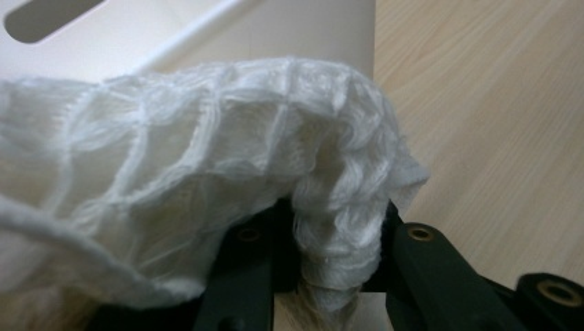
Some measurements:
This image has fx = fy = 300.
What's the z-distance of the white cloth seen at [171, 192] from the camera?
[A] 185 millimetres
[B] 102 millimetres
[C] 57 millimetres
C
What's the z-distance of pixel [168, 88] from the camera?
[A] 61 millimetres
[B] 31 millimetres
A
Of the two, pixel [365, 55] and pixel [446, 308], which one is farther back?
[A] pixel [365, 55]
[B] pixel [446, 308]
A
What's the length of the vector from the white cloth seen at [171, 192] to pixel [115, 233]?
12 millimetres
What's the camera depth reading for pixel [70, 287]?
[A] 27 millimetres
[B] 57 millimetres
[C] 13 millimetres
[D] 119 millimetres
B
